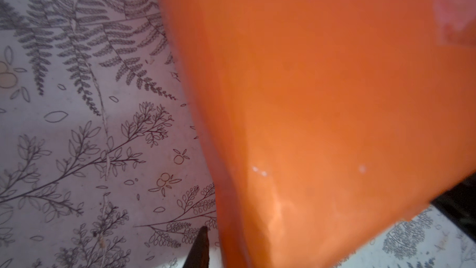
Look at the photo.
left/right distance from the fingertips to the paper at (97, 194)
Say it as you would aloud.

Left: seventy-one millimetres.

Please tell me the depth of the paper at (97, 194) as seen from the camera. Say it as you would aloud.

One hundred one millimetres.

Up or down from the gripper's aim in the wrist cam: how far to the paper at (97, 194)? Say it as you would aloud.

Up: fourteen millimetres.

